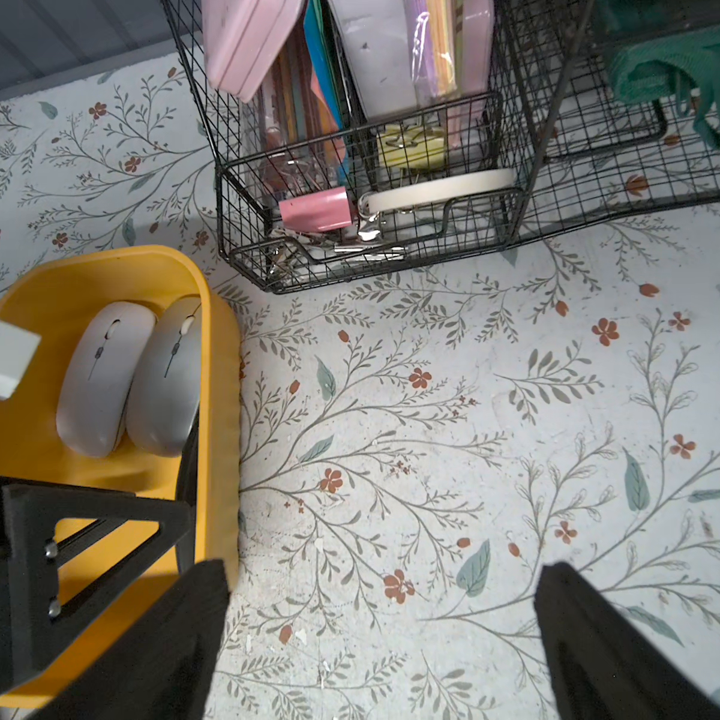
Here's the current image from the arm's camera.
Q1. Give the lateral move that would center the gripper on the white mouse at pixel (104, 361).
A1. left 20.7cm

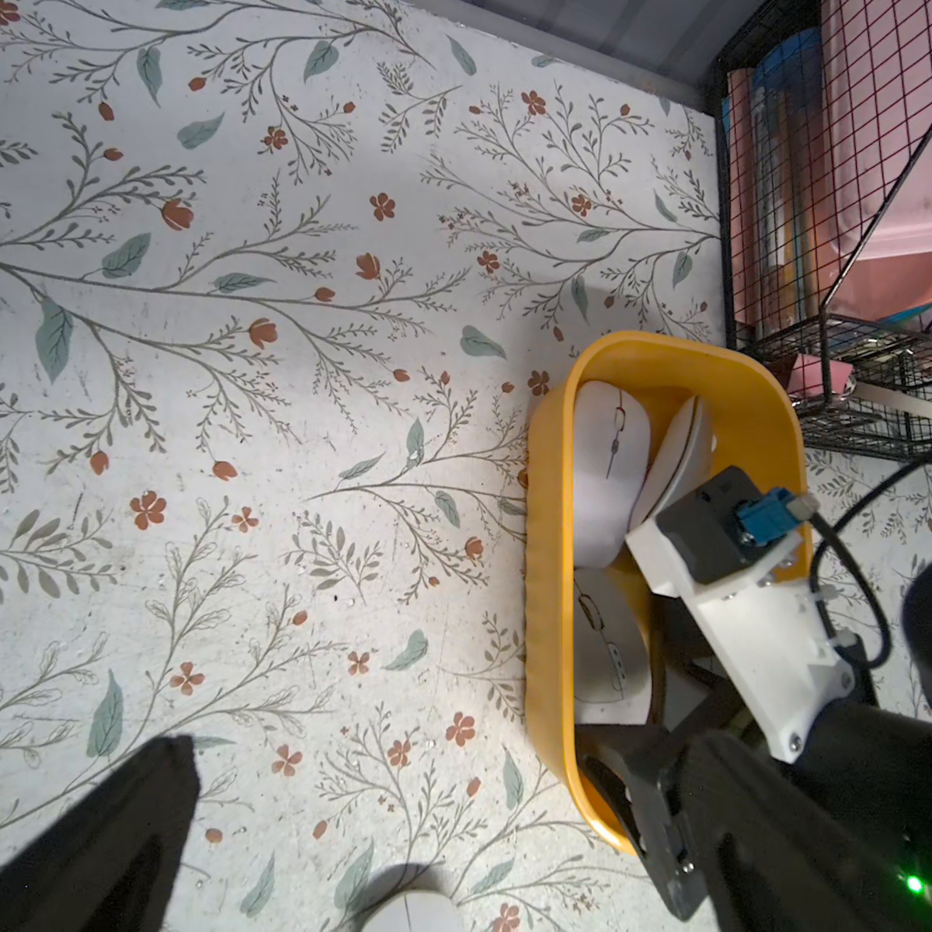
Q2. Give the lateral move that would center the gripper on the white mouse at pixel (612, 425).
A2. right 10.4cm

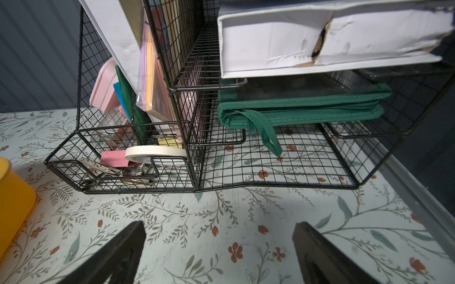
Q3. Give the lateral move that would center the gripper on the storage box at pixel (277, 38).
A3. right 4.3cm

